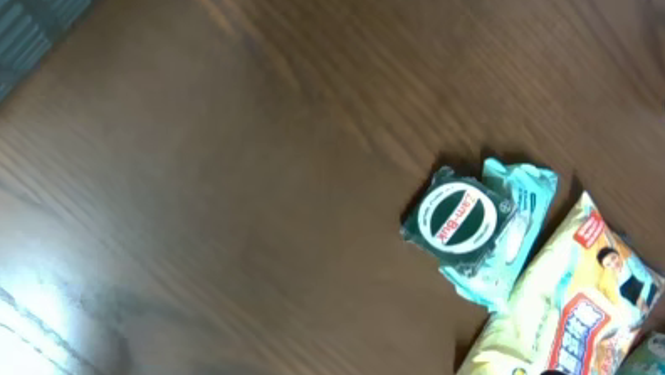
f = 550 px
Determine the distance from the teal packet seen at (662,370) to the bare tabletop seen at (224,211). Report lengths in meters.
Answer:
0.391 m.
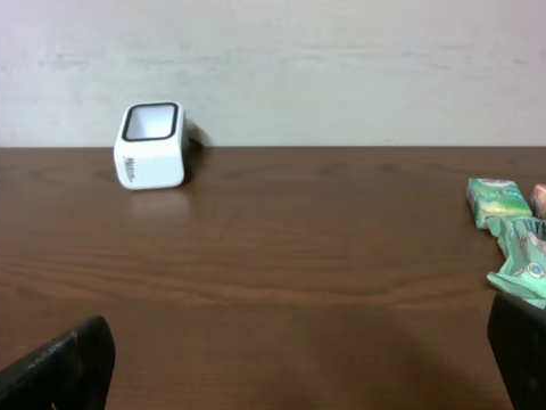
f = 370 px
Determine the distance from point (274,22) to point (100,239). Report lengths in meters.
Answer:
0.356 m.
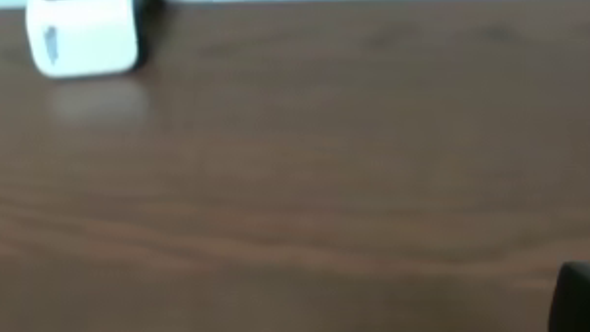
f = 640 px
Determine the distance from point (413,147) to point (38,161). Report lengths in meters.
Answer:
0.250 m.
